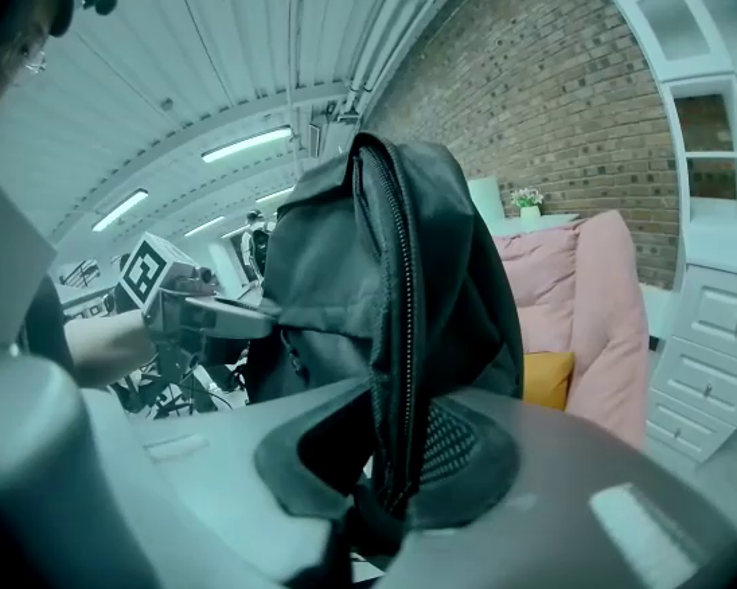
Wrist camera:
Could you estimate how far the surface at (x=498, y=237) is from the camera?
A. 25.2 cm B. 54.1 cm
B
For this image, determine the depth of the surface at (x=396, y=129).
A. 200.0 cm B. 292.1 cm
A
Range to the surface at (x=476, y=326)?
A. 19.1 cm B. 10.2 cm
B
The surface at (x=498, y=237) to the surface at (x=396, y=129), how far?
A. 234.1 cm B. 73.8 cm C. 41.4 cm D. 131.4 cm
A
